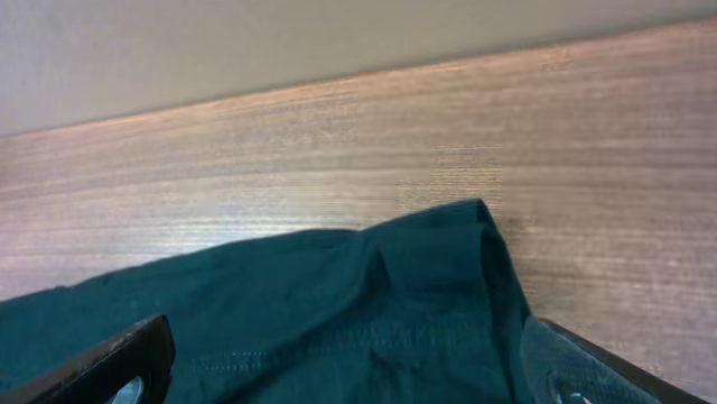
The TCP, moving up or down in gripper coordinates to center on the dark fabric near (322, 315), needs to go 7.6 centimeters down.
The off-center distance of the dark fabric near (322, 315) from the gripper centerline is 1.9 centimeters left.
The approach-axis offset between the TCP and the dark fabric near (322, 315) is 9.1 centimeters.
